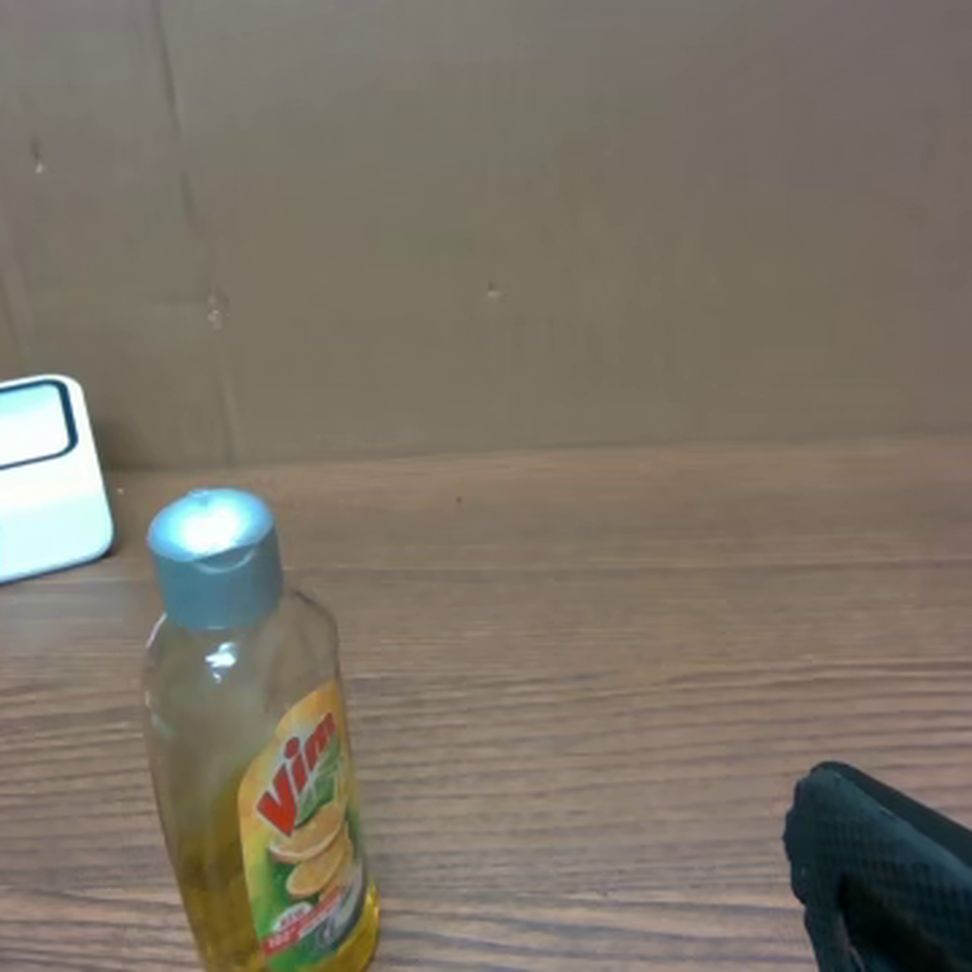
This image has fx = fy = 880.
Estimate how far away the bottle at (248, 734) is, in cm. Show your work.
Actual size: about 5.3 cm
Edges: (148, 750), (343, 721)
Apparent size = sqrt((343 - 148)^2 + (750 - 721)^2) = 197 px
Depth = focal length * actual size / apparent size = 880 * 5.3 / 197 = 23.7 cm
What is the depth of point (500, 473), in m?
0.600
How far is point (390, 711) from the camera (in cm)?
38.9
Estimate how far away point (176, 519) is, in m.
0.214
